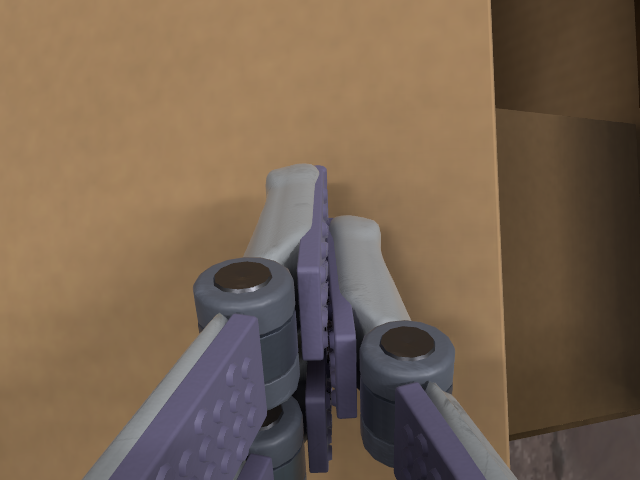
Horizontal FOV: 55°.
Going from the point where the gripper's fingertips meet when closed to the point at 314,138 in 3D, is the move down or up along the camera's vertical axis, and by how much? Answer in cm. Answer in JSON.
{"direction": "up", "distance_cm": 3.6}

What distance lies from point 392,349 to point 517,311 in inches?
9.07

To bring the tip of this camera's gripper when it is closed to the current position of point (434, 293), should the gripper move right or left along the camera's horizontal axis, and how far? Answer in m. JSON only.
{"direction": "right", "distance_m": 0.026}

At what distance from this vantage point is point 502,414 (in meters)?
0.14

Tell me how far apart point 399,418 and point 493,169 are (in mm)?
74

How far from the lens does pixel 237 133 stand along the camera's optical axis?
16.7 centimetres

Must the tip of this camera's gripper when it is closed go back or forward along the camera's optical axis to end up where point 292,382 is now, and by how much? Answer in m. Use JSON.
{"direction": "back", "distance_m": 0.038}

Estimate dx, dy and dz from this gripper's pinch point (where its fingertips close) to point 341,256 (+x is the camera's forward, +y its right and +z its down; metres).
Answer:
(-0.009, 0.003, -0.006)

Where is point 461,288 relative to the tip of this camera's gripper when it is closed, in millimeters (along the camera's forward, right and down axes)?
(12, 32, 2)

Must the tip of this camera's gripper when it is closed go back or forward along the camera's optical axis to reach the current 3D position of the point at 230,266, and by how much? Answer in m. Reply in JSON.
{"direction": "back", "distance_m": 0.040}

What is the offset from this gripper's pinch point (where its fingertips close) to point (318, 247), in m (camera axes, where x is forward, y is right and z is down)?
(-0.032, -0.002, -0.008)

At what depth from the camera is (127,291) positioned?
17.8cm

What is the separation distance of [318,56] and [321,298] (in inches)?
3.29

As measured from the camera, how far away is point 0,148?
19.7 cm

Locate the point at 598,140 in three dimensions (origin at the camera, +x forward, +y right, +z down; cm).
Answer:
(33.8, 15.5, -5.5)

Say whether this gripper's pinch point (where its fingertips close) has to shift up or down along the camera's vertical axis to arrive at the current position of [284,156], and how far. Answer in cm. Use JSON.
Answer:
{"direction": "up", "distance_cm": 3.2}

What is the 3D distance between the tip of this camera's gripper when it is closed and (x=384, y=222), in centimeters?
2.8

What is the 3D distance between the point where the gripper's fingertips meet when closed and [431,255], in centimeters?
3.0

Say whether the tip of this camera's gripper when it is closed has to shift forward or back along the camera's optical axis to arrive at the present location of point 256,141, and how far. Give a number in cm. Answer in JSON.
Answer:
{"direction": "forward", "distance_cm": 3.2}

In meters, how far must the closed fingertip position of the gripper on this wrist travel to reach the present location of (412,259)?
0.03
